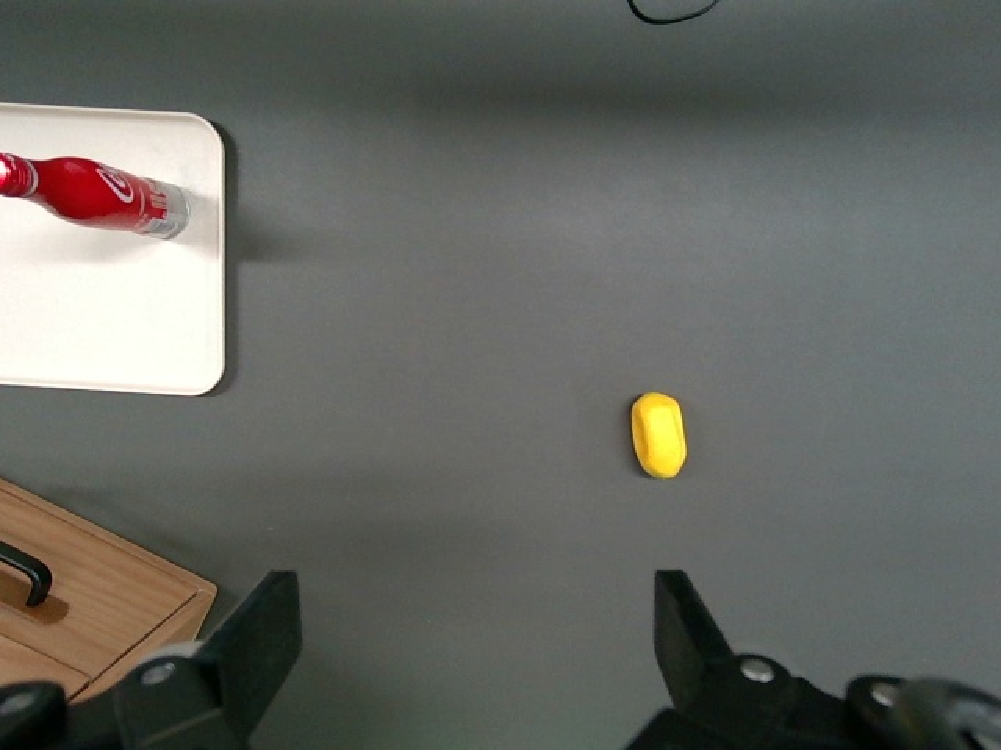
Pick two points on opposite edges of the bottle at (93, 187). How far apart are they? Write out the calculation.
Actual size ≈ 4.8 cm
Edges: (84, 225), (99, 165)
Apparent size = √((99 − 84)² + (225 − 165)²) = 62 px
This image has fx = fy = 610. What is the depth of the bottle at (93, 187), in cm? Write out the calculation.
Distance = focal length × actual size / apparent size = 610 × 4.8 / 62 = 47.2 cm
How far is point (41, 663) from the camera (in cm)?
44.6
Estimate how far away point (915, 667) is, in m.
0.63
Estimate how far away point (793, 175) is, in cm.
56.7
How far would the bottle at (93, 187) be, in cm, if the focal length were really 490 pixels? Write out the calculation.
Distance = focal length × actual size / apparent size = 490 × 4.8 / 62 = 37.9 cm
